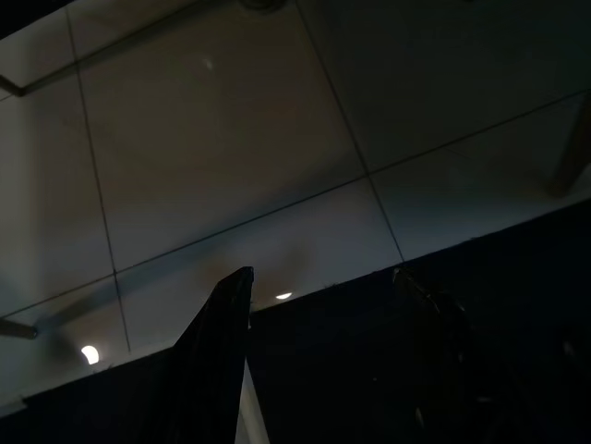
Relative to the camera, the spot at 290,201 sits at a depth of 28 in.
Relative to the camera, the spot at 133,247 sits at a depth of 30 in.
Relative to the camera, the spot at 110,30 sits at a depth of 34 in.
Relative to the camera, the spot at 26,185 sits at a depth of 33 in.
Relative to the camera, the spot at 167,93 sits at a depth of 32 in.
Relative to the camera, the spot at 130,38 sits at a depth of 33 in.
